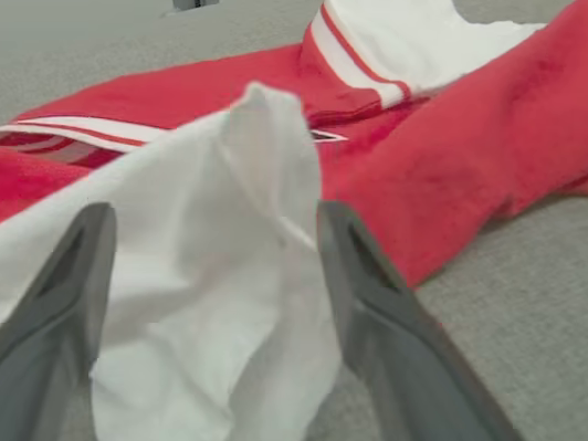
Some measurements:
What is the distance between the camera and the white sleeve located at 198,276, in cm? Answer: 14.0 cm
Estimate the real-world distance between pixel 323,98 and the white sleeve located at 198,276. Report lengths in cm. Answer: 13.1 cm
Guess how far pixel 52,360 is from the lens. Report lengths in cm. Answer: 7.2 cm
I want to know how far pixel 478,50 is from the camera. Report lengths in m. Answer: 0.283 m
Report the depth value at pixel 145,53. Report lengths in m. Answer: 0.318 m
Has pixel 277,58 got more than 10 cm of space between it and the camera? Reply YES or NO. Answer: YES
